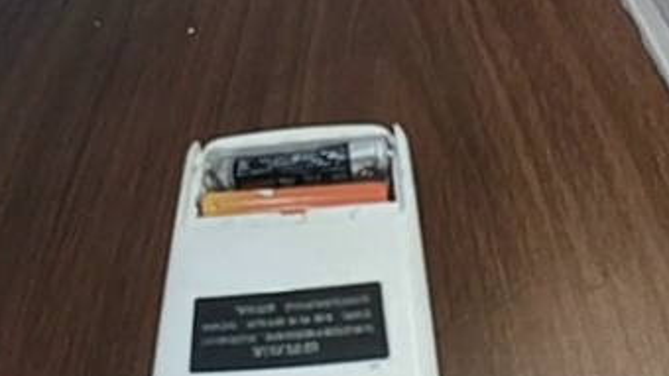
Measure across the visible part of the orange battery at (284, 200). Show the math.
True span ≈ 4.3 cm
Endpoints: (199, 206), (387, 193)
Span in pixels = sqrt((387 - 199)^2 + (206 - 193)^2) = 188 px
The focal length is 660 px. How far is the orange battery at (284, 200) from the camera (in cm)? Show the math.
Distance from the camera = focal length * true span / span in pixels = 660 * 4.3 / 188 = 15.1 cm
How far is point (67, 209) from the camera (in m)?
0.171
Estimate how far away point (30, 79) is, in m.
0.217
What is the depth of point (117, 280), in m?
0.153
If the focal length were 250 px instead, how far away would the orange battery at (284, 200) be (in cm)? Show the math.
Distance from the camera = focal length * true span / span in pixels = 250 * 4.3 / 188 = 5.7 cm
